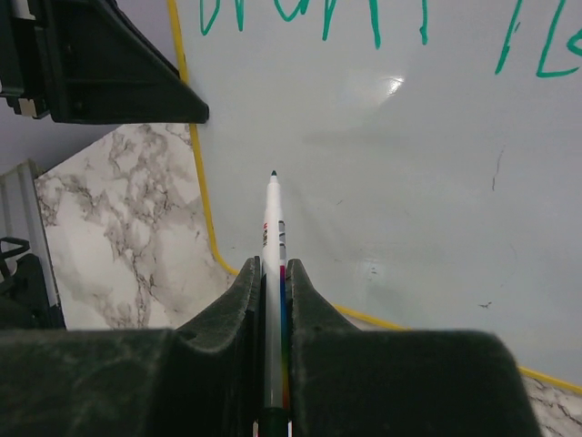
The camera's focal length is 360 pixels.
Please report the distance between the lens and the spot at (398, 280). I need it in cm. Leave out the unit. 25.4
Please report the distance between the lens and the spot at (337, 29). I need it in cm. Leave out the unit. 17.2
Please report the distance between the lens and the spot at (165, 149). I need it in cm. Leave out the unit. 47.8
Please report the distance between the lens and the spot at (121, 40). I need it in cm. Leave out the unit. 19.7
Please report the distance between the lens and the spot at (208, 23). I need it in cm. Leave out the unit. 20.2
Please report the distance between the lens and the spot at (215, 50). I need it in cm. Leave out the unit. 20.9
